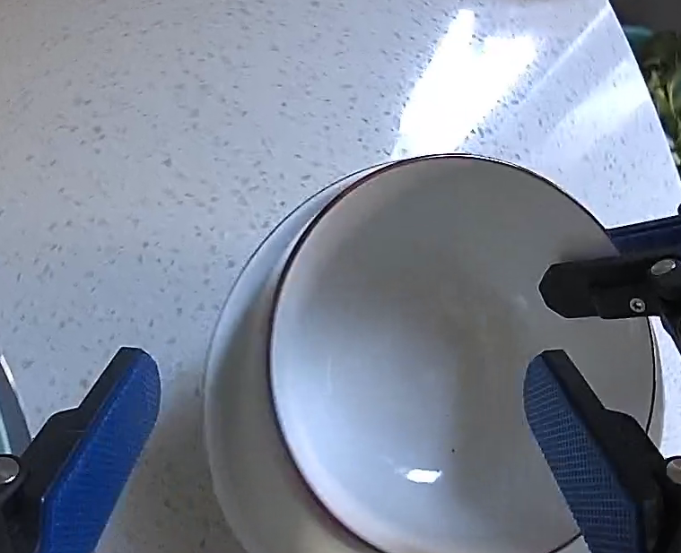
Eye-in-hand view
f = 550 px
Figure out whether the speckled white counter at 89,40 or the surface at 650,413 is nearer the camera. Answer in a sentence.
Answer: Of the surface at 650,413 and the speckled white counter at 89,40, the camera is closer to the surface at 650,413.
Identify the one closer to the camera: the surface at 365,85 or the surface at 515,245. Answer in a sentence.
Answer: Between the surface at 365,85 and the surface at 515,245, the one more in the foreground is the surface at 515,245.
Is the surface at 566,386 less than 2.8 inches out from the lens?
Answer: No.
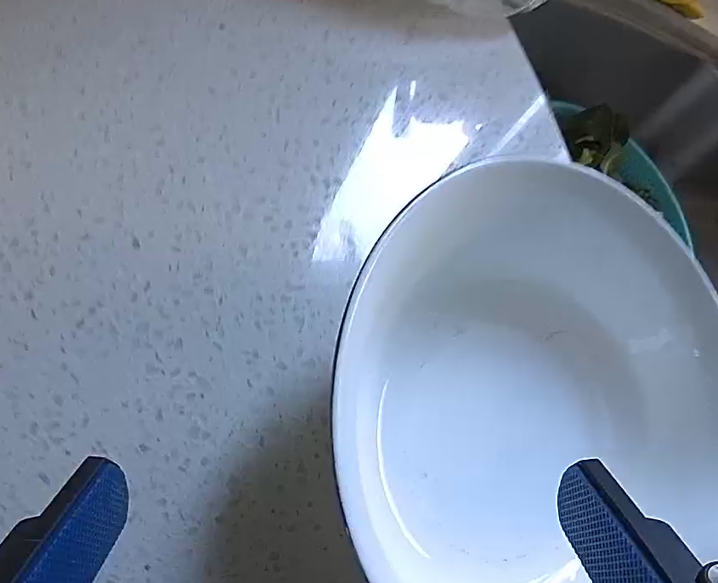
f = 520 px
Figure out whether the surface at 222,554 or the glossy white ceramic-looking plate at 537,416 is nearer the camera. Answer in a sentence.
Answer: Of the glossy white ceramic-looking plate at 537,416 and the surface at 222,554, the camera is closer to the surface at 222,554.
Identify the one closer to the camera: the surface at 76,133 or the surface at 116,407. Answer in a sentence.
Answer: Between the surface at 76,133 and the surface at 116,407, the one more in the foreground is the surface at 116,407.
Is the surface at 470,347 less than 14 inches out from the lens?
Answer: Yes.
